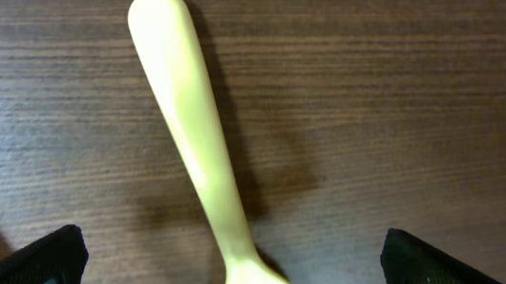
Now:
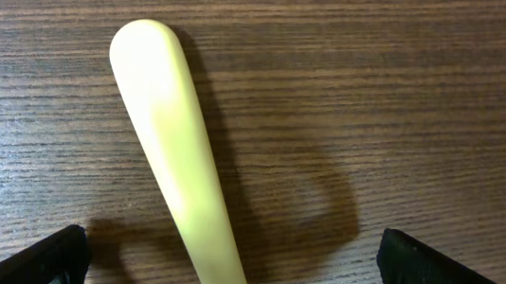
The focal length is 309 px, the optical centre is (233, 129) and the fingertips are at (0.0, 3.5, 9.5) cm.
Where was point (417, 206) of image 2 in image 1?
[392, 157]
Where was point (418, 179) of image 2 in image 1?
[394, 133]
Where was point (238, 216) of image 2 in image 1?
[238, 162]
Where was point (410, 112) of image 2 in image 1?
[389, 74]
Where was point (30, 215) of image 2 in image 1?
[59, 159]
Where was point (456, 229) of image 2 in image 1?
[426, 177]
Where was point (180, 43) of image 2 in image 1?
[190, 12]
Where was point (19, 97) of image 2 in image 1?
[48, 56]
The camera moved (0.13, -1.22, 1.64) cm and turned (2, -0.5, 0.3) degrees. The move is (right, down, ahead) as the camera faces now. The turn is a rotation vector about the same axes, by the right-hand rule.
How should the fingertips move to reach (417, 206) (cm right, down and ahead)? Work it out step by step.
Match in image 1: (392, 157)
Lens distortion: small
Corrected for the turn = (392, 157) rotated by (-2, 0.5, -0.3) degrees = (396, 167)
Disparity in y = 167 - 206 = -39 px
Pixels from centre = 167 - 129 = 38 px
Depth = (focal length × move down - pixels from centre × move ahead) / disparity = (309 × (-1.22) - 38 × 1.64) / (-39) = (-376.98 - 62.32) / (-39) = -439.3 / (-39) = 11.3 cm
Right of the camera = (x - centre x) × depth / focal length = (417 - 233) × 11.3 / 309 = 6.7 cm
Down from the camera = (y - centre y) × depth / focal length = (206 - 129) × 11.3 / 309 = 2.8 cm
Offset = (right, down, depth) - fingertips = (6.7, 2.8, 11.3) - (0.0, 3.5, 9.5) = (6.7, -0.7, 1.8) cm
Would closing now pinch that exact spot? no
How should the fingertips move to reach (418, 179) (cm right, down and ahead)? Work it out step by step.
Match in image 1: (394, 133)
Lens distortion: small
Corrected for the turn = (394, 133) rotated by (-2, 0.5, -0.3) degrees = (398, 143)
Disparity in y = 143 - 179 = -36 px
Pixels from centre = 143 - 129 = 14 px
Depth = (focal length × move down - pixels from centre × move ahead) / disparity = (309 × (-1.22) - 14 × 1.64) / (-36) = (-376.98 - 22.96) / (-36) = -399.94 / (-36) = 11.1 cm
Right of the camera = (x - centre x) × depth / focal length = (418 - 233) × 11.1 / 309 = 6.6 cm
Down from the camera = (y - centre y) × depth / focal length = (179 - 129) × 11.1 / 309 = 1.8 cm
Offset = (right, down, depth) - fingertips = (6.6, 1.8, 11.1) - (0.0, 3.5, 9.5) = (6.6, -1.7, 1.6) cm
Would closing now pinch that exact spot? no
